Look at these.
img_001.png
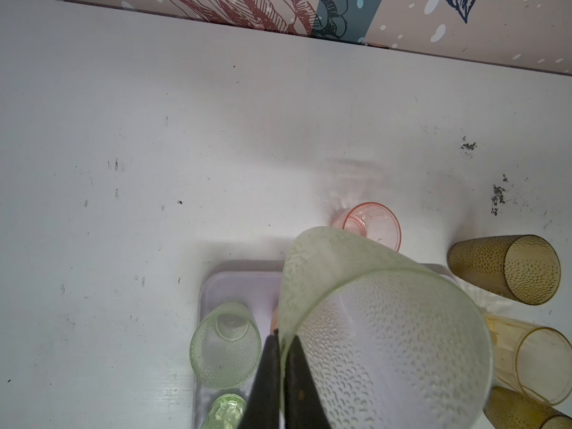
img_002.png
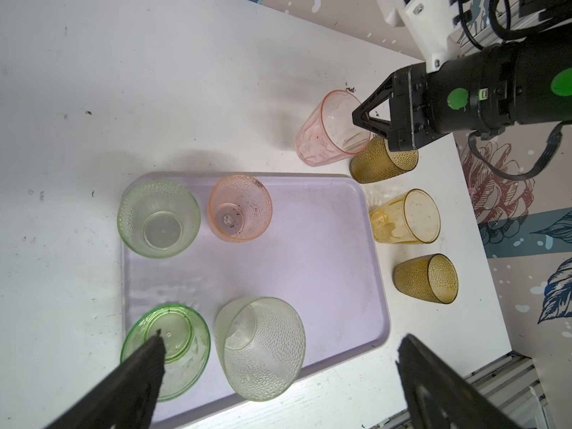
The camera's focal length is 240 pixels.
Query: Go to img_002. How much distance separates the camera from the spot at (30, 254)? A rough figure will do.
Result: 25cm from the camera.
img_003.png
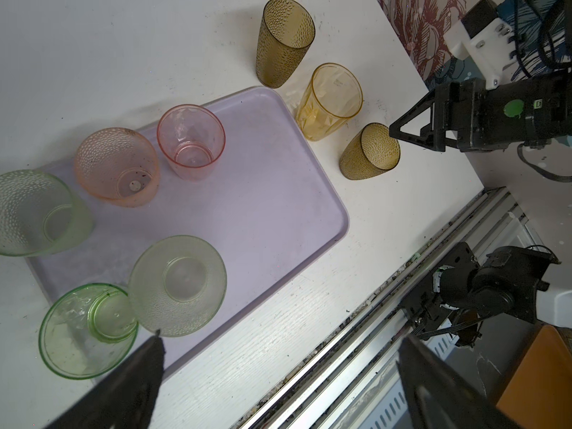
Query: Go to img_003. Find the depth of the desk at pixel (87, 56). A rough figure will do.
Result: Its depth is about 32cm.
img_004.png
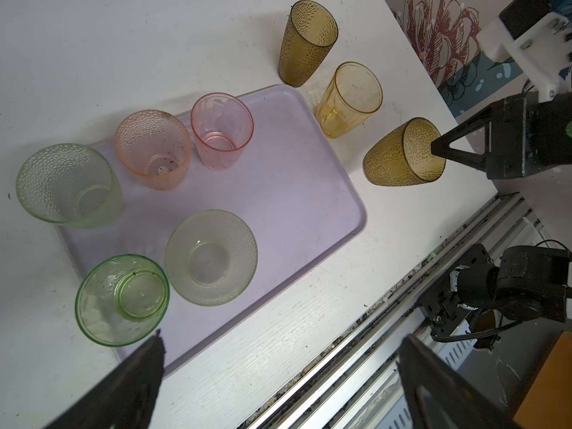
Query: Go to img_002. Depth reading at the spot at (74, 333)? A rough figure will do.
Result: That's 25cm.
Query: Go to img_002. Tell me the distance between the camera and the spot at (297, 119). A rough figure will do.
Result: Somewhere near 44cm.
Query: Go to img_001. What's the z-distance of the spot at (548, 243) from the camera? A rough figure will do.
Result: Approximately 30cm.
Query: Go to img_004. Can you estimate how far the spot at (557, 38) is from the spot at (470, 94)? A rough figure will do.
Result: ~44cm
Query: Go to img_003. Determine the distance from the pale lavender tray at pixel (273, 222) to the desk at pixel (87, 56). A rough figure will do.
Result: roughly 34cm
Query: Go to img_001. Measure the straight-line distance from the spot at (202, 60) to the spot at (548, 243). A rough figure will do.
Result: I get 50cm.
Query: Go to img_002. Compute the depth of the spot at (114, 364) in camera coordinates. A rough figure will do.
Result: Around 26cm.
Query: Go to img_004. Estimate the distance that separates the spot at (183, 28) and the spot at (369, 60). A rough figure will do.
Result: Around 37cm, point to point.
